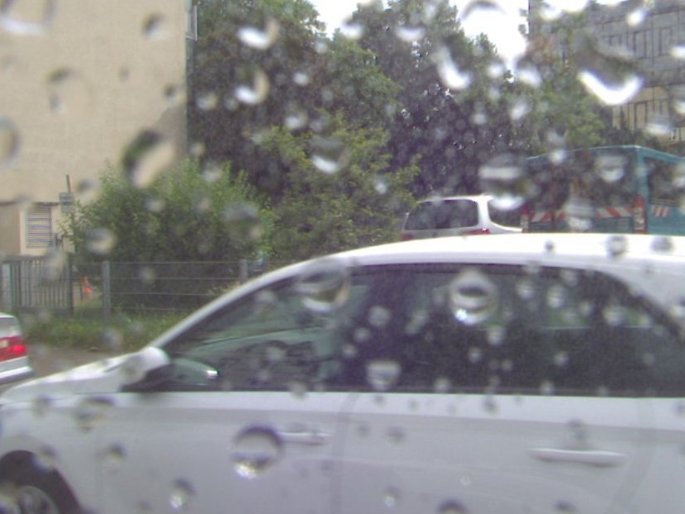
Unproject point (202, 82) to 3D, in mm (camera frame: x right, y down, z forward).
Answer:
(-5177, -6309, 30703)

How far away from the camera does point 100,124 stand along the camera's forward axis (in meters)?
28.1

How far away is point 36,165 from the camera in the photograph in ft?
86.0

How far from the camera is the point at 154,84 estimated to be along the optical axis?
29.9 metres

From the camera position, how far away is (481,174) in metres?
37.7

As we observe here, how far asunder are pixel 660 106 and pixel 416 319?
45103 mm

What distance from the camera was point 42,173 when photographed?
2641cm

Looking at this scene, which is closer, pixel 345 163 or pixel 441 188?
pixel 345 163

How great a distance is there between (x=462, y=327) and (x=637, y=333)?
22.6 inches

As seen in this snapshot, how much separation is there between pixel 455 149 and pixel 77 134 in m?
19.5

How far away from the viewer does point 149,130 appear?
2979 cm

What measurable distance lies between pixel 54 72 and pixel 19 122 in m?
2.11

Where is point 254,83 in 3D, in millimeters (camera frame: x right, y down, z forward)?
(-3223, -6200, 30397)

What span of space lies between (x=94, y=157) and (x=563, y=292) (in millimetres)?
27262

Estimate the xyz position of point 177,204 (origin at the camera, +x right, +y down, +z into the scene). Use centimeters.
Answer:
(-263, -81, 1318)

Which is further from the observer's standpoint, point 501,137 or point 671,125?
point 671,125

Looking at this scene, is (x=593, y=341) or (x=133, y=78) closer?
(x=593, y=341)

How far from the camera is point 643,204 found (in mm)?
11412

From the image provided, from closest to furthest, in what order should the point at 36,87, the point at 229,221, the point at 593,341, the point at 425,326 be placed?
the point at 593,341 → the point at 425,326 → the point at 229,221 → the point at 36,87

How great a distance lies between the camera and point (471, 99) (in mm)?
38412

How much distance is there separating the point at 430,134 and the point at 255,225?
91.7 ft

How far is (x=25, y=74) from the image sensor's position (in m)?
25.9

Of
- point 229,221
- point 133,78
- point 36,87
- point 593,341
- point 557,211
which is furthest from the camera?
point 133,78
